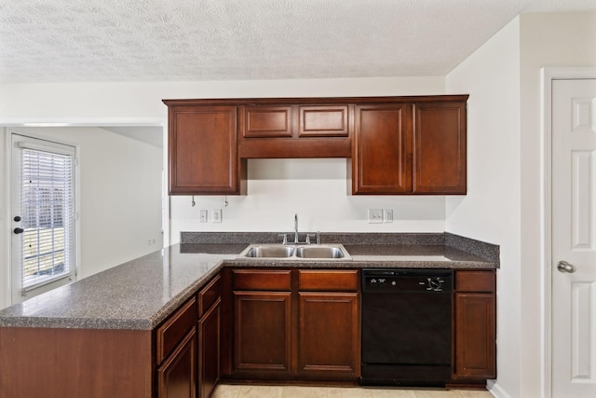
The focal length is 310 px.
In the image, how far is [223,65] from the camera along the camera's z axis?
8.27 ft

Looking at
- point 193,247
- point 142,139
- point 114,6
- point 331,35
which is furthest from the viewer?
point 142,139

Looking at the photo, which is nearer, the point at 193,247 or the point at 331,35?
the point at 331,35

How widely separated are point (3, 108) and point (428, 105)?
384cm

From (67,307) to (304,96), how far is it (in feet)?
7.55

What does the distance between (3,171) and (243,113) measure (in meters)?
2.90

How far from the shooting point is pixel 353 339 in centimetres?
216

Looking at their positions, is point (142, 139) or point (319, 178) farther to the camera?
point (142, 139)

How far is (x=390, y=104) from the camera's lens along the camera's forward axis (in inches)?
97.0

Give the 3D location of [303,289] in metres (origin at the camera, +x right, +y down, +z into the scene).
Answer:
(0.04, 0.65, 2.19)

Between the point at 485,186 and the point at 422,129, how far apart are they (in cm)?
64

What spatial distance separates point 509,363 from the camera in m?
1.94

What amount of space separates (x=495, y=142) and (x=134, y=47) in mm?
2612

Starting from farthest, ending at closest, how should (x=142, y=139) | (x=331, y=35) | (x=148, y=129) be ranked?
(x=142, y=139), (x=148, y=129), (x=331, y=35)

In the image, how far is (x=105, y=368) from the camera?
1.20 metres

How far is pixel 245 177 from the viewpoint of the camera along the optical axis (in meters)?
2.79

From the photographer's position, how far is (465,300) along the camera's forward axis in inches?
83.2

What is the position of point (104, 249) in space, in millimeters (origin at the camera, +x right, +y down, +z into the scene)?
(-2899, 754, 4594)

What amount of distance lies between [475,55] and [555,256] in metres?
1.52

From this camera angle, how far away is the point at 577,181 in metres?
1.80

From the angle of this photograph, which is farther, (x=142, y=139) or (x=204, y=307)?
(x=142, y=139)

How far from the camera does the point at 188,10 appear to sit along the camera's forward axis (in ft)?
5.85

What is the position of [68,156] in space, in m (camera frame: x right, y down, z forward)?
(-3.03, -0.56, 4.04)
